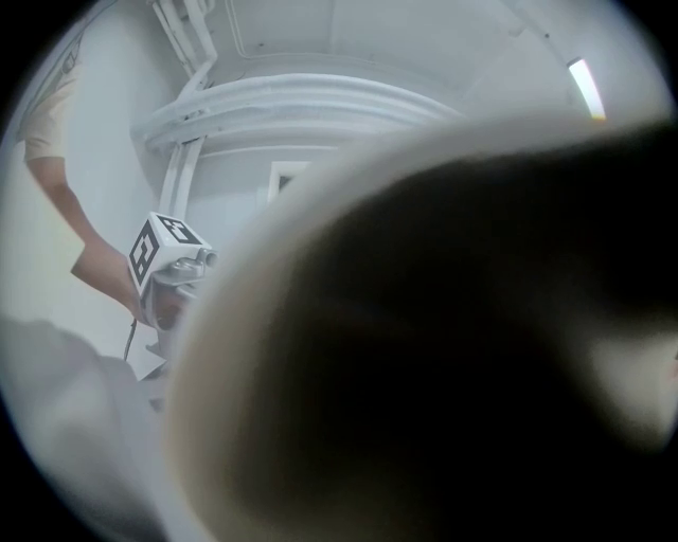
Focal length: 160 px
[INFO] distance camera to the spot at pixel (218, 230): 102.3 cm
[INFO] the spot at pixel (297, 126) observed depth: 98.5 cm
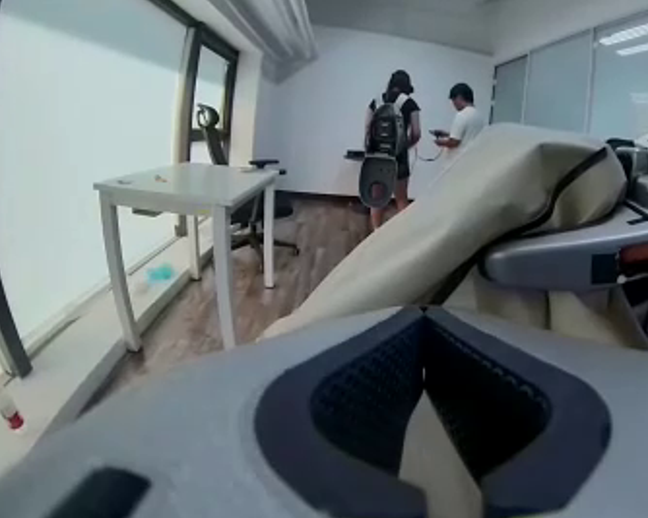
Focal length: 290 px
[INFO] distance camera to the spot at pixel (437, 78): 350.8 cm
[INFO] the white table at (187, 191) observed depth: 115.4 cm
